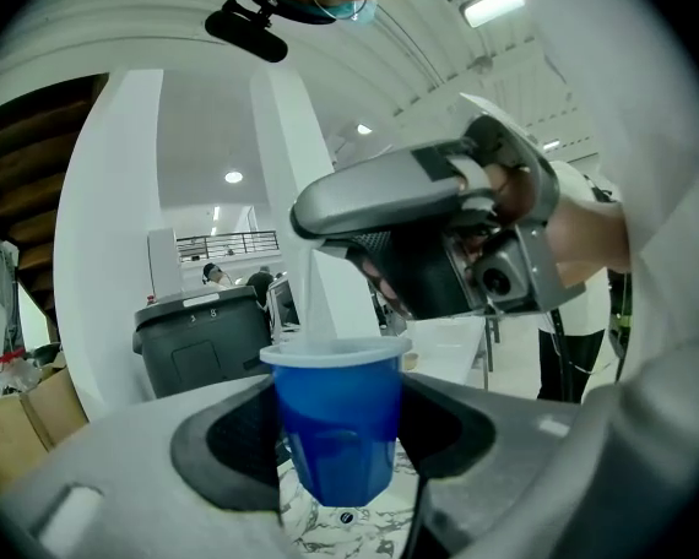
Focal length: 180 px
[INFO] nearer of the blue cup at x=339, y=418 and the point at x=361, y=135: the blue cup at x=339, y=418
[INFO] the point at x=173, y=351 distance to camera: 44cm
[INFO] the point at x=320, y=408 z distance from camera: 8cm
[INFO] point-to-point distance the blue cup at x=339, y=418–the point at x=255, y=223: 553cm
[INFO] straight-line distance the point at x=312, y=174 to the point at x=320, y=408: 71cm
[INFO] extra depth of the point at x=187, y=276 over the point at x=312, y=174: 251cm
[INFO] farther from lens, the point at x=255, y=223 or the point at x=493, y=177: the point at x=255, y=223
